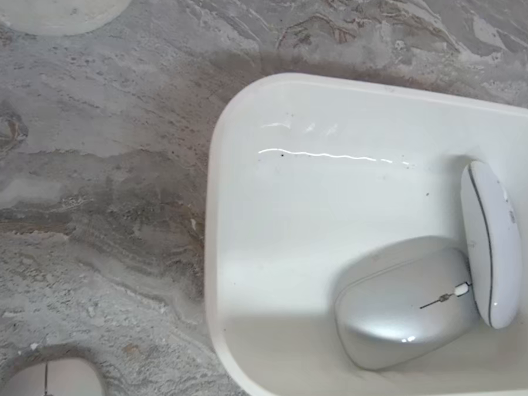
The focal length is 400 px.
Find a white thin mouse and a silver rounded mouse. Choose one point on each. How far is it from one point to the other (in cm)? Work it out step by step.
White thin mouse: pixel (490, 241), depth ≈ 27.0 cm
Silver rounded mouse: pixel (402, 303), depth ≈ 25.8 cm
Difference in the image plane ≈ 7.4 cm
Depth difference = 27.0 - 25.8 = 1.2 cm
Straight-line distance = sqrt(difference in the image plane^2 + depth difference^2) = sqrt(7.4^2 + 1.2^2) = 7.5 cm
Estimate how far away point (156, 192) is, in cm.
25.1
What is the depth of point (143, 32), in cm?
26.4
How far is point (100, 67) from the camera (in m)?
0.25
